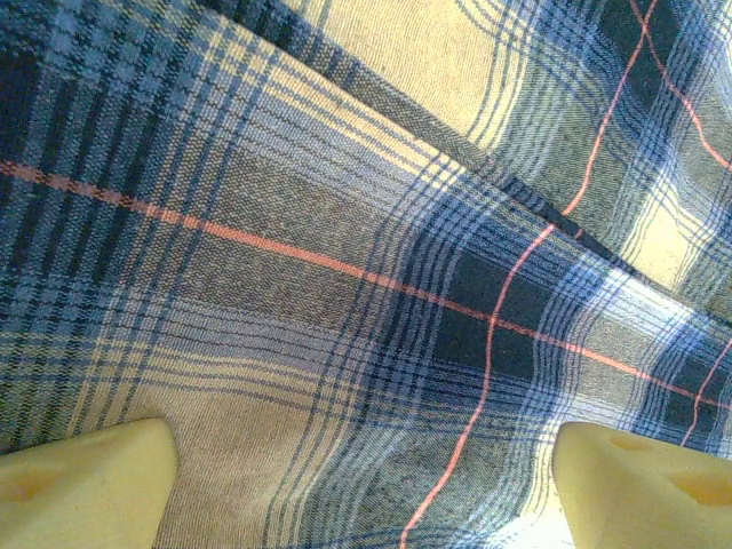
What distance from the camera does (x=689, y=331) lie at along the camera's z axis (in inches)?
7.17

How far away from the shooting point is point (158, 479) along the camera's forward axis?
8.7 cm

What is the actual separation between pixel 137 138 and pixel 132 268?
2.2cm

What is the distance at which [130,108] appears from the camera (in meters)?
0.070

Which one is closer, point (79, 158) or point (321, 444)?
point (79, 158)

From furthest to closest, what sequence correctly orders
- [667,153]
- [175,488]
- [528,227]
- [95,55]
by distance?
1. [667,153]
2. [528,227]
3. [175,488]
4. [95,55]

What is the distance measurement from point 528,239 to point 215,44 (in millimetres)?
93

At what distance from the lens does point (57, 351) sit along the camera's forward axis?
7.5 cm

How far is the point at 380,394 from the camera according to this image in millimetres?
112

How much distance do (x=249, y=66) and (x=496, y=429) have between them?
0.119 m

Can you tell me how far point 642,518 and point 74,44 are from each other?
0.355ft

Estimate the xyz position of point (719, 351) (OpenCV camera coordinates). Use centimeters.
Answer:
(15.9, 3.2, 19.6)

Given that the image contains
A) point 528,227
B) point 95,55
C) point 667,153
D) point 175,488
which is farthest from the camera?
point 667,153

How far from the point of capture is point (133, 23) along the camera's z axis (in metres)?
0.067

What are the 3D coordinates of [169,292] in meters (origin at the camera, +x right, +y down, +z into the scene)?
(-0.035, 0.003, 0.082)

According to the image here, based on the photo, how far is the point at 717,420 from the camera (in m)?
0.208

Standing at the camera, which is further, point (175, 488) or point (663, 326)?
point (663, 326)

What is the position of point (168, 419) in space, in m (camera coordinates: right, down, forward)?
(-0.037, 0.027, 0.087)

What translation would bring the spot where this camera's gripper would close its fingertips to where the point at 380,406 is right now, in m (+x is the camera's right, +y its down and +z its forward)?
(0.005, -0.002, 0.019)

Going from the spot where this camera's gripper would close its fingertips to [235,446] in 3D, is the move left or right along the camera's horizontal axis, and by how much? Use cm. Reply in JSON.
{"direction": "left", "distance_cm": 2.7}

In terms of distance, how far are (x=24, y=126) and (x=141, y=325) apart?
3.6 cm

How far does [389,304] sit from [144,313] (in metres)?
0.054

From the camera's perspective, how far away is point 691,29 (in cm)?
14.4

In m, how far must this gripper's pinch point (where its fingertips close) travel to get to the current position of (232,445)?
0.027

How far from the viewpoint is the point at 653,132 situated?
0.472ft

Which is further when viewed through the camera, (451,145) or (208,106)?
(451,145)

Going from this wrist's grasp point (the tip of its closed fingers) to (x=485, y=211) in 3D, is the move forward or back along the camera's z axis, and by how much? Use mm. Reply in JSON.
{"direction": "forward", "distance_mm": 21}
